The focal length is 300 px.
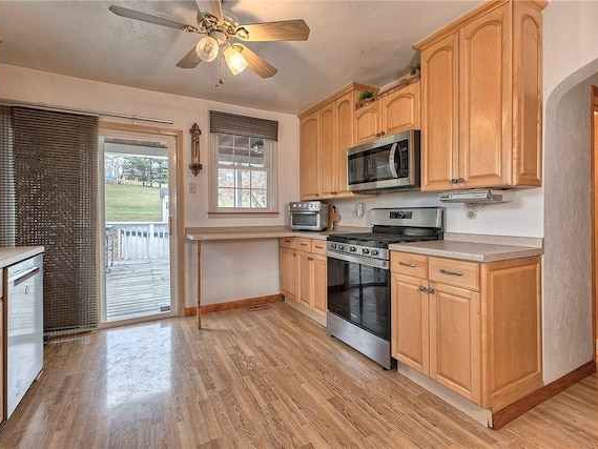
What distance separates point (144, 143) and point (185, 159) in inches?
18.3

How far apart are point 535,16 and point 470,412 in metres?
2.43

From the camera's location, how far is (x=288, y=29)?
5.83 feet

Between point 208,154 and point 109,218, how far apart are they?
50.9 inches

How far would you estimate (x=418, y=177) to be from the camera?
244 cm

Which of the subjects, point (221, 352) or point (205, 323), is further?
point (205, 323)

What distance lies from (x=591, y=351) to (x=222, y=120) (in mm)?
4004

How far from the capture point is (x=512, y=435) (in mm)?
1645

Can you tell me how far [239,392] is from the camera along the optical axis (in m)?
2.00

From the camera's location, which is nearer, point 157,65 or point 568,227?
point 568,227

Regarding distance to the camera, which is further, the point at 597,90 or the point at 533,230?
the point at 597,90

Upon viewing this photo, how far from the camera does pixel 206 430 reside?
64.8 inches

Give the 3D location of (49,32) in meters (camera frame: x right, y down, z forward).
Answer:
(-1.84, -1.42, 2.19)

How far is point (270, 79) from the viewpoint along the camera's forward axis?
2.99m

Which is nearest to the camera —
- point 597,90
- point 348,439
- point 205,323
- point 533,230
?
point 348,439

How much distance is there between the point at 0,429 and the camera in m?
1.61

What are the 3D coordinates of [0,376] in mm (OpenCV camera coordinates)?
(-1595, 814, 1576)

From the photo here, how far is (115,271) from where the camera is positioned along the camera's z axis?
3.31 metres

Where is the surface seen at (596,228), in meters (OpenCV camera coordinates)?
(2.65, 0.04, 2.76)

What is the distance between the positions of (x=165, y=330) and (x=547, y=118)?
357cm

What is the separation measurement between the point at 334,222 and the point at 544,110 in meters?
2.37

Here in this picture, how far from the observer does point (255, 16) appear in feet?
6.69

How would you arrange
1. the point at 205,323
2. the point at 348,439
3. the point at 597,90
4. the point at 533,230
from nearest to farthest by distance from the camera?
the point at 348,439, the point at 533,230, the point at 597,90, the point at 205,323
